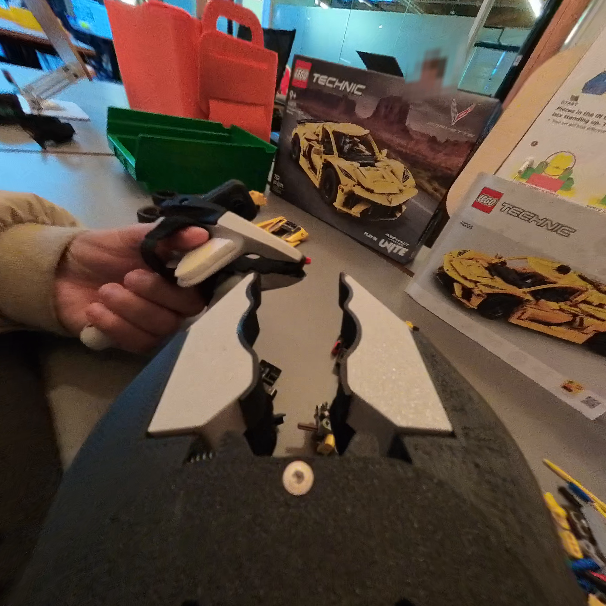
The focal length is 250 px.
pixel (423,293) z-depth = 40.4 centimeters
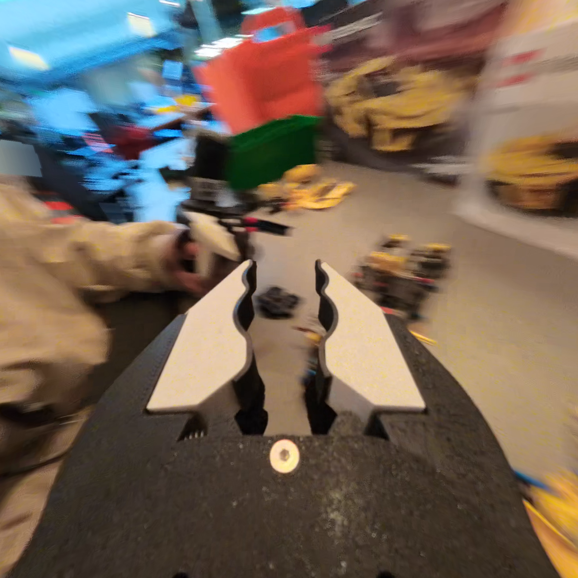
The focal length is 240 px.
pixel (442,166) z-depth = 42.9 centimeters
